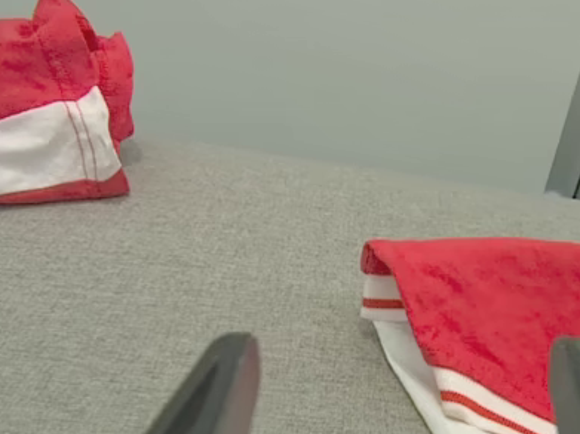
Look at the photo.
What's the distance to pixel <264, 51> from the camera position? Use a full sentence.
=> Pixel <264, 51> appears at a camera distance of 705 millimetres.
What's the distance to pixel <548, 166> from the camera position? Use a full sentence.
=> Pixel <548, 166> appears at a camera distance of 714 millimetres.
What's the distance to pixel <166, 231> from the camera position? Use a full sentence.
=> Pixel <166, 231> appears at a camera distance of 330 millimetres.
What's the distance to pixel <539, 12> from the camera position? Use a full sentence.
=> Pixel <539, 12> appears at a camera distance of 651 millimetres.
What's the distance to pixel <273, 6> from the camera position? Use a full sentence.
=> Pixel <273, 6> appears at a camera distance of 685 millimetres.
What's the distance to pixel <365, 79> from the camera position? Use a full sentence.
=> Pixel <365, 79> appears at a camera distance of 702 millimetres.
